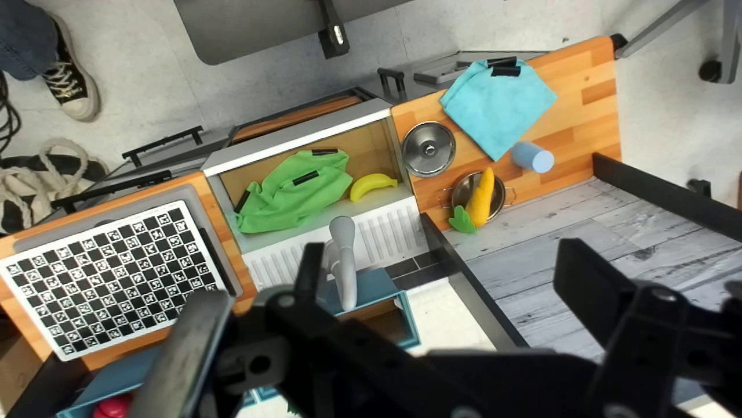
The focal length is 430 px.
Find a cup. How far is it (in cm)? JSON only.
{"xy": [531, 156], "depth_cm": 68.7}
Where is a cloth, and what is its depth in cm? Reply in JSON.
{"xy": [498, 107], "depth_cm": 69.3}
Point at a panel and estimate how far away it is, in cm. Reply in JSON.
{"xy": [530, 270], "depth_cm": 59.5}
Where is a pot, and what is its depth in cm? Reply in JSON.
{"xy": [461, 191], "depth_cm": 74.5}
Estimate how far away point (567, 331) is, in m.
0.483
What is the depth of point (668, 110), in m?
1.372
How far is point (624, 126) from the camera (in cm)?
136.7
